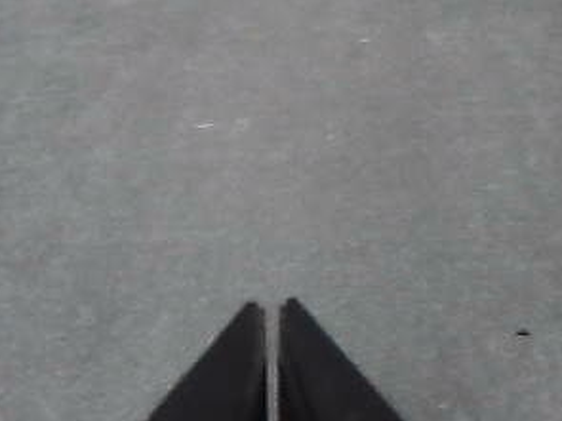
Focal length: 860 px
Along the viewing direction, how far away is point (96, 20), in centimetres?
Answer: 45.9 centimetres.
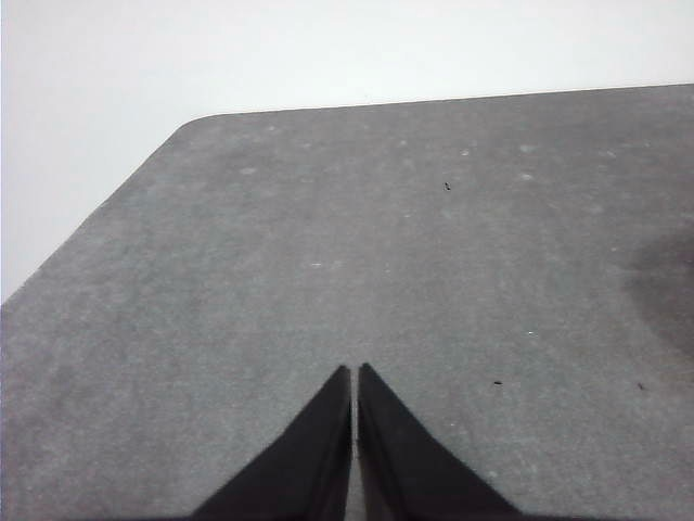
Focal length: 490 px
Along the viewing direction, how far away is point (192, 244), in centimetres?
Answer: 41.4 centimetres.
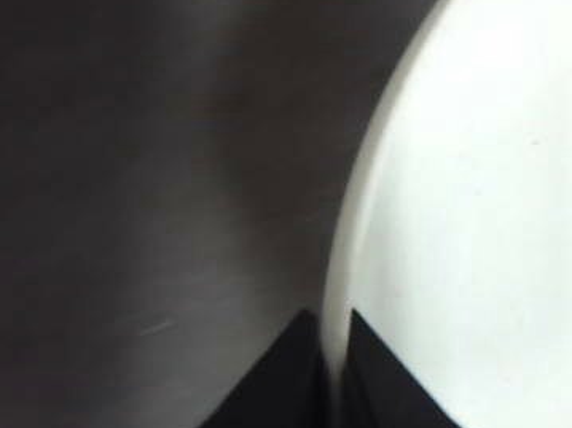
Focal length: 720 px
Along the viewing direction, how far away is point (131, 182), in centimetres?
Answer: 23.1 centimetres.
